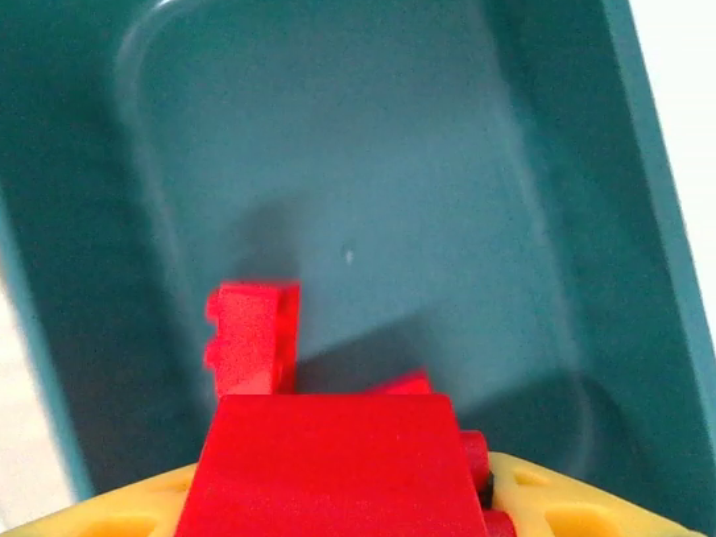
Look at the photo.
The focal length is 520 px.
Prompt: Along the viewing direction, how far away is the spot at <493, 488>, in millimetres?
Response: 76 millimetres

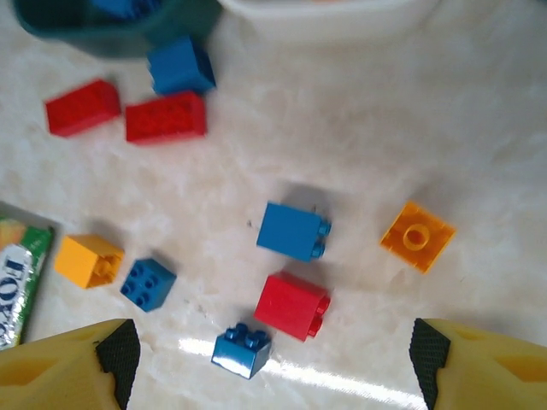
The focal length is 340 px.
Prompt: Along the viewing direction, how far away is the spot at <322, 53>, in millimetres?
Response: 255 millimetres

